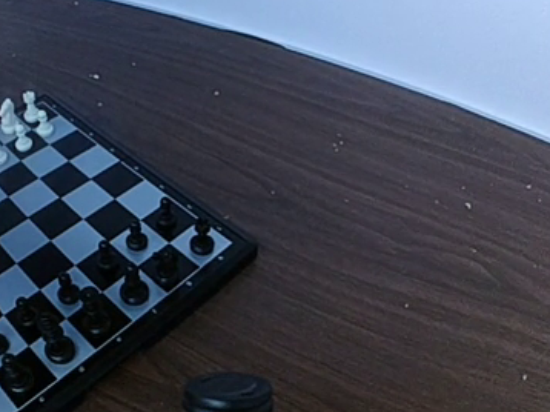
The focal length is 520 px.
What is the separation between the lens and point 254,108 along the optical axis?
52.8 centimetres

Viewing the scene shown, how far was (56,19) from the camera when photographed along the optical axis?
63.8cm

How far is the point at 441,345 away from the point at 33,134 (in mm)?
389

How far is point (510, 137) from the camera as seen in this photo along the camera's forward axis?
1.797ft

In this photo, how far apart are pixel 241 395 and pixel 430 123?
0.507 metres

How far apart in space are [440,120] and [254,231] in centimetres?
26.7

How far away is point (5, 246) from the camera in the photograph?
35.0 centimetres

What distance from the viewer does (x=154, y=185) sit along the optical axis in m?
0.415

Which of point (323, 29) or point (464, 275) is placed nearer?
point (464, 275)

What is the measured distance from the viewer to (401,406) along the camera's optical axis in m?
0.322

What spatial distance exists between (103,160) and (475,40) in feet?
1.392

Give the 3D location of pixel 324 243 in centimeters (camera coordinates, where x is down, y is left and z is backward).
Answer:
(3.0, -4.0, -41.3)

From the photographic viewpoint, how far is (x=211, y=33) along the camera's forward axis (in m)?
0.638

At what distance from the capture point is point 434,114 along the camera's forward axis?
56.0 centimetres

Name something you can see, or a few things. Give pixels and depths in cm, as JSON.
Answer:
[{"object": "dark wood-grain tabletop", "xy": [457, 314], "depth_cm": 37.7}]

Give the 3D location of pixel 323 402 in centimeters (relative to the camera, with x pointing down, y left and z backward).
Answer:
(12.6, -3.3, -31.9)

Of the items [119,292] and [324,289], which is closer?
[119,292]

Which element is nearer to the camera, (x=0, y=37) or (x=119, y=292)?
(x=119, y=292)
